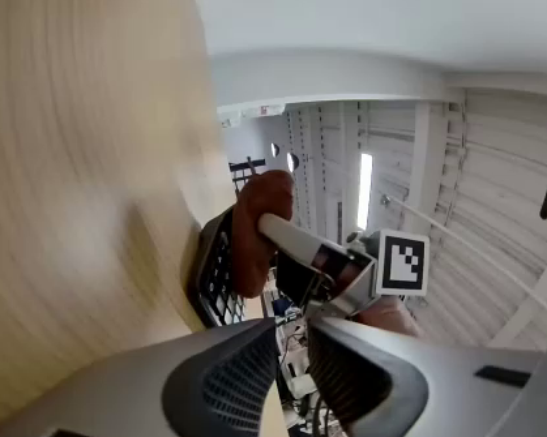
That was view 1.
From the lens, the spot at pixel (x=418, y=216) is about 2.05 m away.
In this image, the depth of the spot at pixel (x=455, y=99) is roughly 1.22 m.
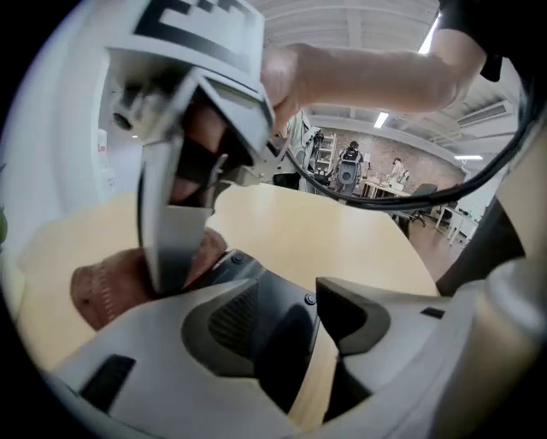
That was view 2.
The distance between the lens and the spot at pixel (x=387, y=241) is 0.28 m.
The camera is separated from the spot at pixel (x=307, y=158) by 1.24 m.
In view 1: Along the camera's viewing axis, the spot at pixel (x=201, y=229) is 0.24 m out.
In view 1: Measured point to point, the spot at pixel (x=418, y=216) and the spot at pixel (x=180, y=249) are 2.63 m apart.
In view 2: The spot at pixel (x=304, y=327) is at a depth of 0.07 m.
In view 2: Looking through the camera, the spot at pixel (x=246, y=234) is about 0.25 m away.
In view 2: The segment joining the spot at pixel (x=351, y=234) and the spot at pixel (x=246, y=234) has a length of 0.25 m.
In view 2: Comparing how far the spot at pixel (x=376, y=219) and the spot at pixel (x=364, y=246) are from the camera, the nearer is the spot at pixel (x=364, y=246).
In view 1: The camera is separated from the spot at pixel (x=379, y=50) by 0.86 m.
